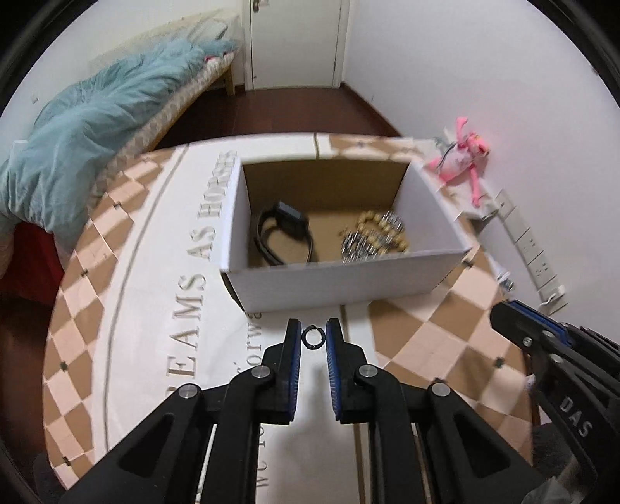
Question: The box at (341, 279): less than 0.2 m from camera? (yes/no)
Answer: Yes.

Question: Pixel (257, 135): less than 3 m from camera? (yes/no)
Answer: Yes.

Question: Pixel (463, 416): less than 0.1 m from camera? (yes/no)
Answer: Yes.

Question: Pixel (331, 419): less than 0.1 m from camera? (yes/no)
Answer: No.

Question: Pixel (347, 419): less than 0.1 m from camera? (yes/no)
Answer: Yes.

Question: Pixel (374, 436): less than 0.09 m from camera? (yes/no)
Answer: Yes.

